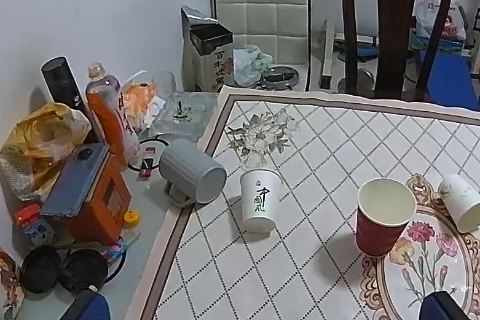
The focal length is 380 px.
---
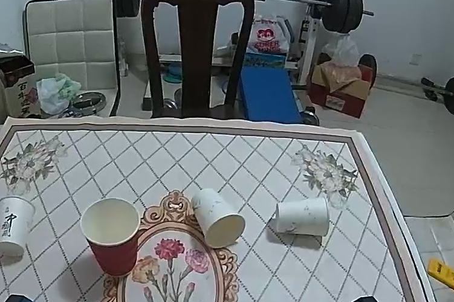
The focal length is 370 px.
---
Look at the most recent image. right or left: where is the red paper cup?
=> Left.
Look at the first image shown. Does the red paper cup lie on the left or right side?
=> Right.
